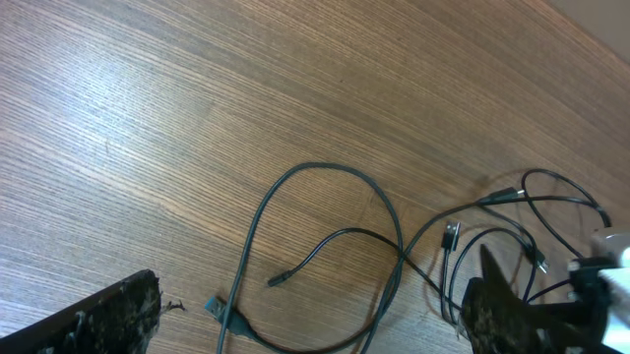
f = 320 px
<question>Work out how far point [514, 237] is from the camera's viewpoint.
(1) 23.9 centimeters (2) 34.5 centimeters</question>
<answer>2</answer>
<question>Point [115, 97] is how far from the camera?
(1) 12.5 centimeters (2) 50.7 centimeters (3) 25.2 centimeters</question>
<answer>3</answer>
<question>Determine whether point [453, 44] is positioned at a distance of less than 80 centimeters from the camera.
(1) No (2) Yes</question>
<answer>2</answer>
